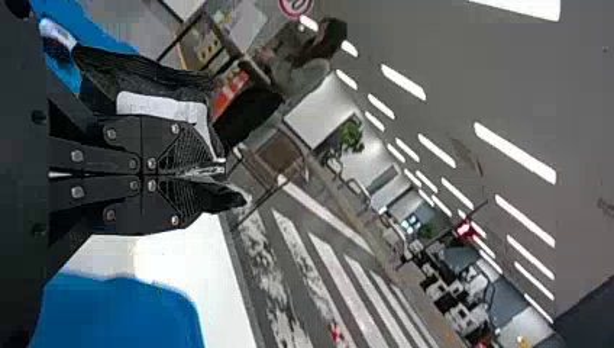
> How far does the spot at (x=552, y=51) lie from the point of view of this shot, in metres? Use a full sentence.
The spot at (x=552, y=51) sits 2.34 m from the camera.
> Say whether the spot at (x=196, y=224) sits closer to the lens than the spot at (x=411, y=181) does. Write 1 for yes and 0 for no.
1
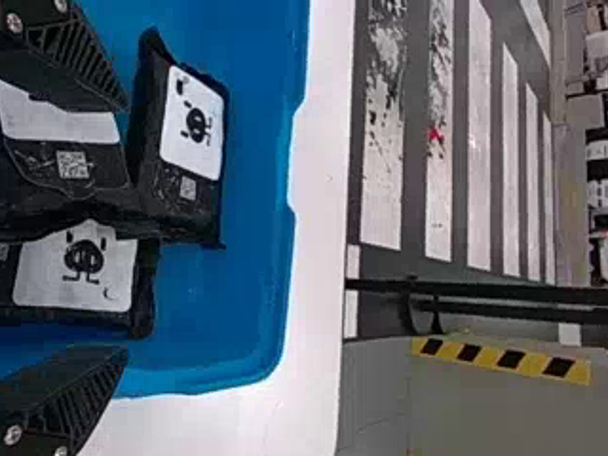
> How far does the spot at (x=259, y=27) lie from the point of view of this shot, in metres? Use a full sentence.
The spot at (x=259, y=27) sits 0.32 m from the camera.
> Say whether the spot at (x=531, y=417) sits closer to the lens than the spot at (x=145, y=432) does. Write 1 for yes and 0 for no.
0
